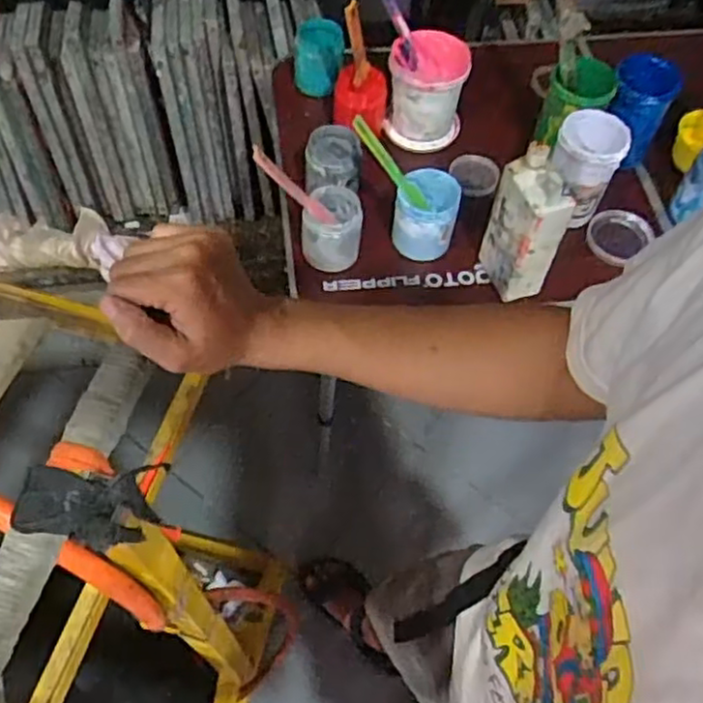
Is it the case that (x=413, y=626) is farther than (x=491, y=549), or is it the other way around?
(x=413, y=626)

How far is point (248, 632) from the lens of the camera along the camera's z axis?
1.230 m

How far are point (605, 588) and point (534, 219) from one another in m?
0.633

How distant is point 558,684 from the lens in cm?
35.6

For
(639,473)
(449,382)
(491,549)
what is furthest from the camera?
(491,549)

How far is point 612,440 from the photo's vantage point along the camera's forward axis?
1.081 feet

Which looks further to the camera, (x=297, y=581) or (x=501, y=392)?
(x=297, y=581)

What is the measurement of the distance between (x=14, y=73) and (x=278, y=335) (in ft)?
3.839

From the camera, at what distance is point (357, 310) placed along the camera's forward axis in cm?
51.8

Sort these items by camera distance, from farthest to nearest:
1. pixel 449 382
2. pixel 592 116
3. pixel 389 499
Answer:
pixel 389 499
pixel 592 116
pixel 449 382

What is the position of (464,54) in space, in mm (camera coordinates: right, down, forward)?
(181, -475, 1122)

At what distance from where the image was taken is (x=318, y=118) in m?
1.231

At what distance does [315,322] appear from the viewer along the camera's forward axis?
50.4 centimetres

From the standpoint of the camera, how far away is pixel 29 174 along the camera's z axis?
155.6 cm

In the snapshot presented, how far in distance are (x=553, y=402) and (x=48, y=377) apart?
138.0 cm

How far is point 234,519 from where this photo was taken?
1508 millimetres

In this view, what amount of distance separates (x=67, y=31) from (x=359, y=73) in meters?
0.659

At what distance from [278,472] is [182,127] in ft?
2.575

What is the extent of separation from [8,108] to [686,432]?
4.882 ft

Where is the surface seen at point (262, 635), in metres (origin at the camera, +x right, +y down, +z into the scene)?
(-0.157, 0.501, 1.239)

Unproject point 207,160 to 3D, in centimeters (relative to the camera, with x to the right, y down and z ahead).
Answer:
(-34.1, -45.3, 165.9)

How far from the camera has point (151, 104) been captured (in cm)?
152.0

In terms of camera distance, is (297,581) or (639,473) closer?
(639,473)
